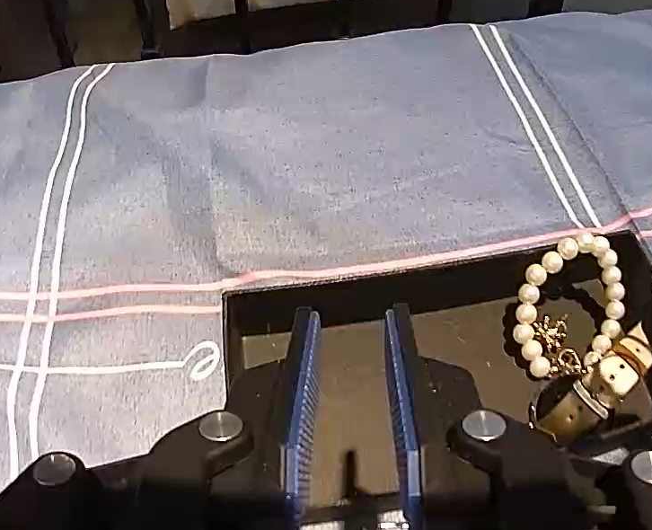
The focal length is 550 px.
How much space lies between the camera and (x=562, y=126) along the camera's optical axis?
33.3 centimetres

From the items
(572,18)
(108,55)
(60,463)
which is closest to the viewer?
(60,463)

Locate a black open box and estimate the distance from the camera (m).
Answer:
[259,305], 0.240 m

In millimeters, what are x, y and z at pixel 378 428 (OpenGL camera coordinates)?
(22, -73, -236)

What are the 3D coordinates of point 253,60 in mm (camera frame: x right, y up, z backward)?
(-54, 147, -378)

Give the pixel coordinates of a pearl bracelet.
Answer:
(572,301)

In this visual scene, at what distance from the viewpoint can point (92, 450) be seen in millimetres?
224

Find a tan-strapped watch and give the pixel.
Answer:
[589,391]

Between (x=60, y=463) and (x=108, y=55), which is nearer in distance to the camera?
(x=60, y=463)

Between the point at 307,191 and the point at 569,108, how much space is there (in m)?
0.191

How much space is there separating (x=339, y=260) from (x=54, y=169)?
0.190 metres

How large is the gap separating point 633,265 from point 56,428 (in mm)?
285

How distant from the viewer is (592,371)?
19.1 centimetres

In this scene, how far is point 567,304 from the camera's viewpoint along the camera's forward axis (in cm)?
26.5

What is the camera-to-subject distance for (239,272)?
0.281 meters

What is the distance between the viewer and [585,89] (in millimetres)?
349

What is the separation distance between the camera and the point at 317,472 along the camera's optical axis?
0.226m

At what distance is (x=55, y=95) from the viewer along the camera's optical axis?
14.03 inches

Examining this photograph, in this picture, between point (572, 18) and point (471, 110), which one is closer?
point (471, 110)

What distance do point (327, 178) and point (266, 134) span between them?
50 mm
